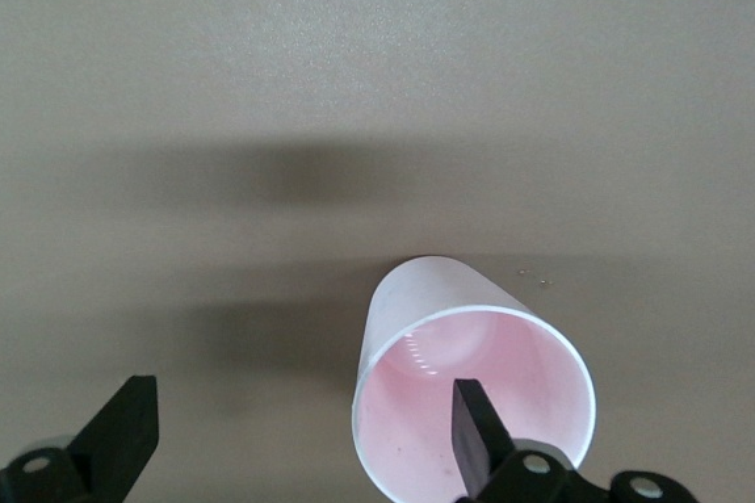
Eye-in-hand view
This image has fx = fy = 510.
left or right of the gripper, the pink cup? Use a full sentence.
Horizontally, the pink cup is offset from the gripper to the right.

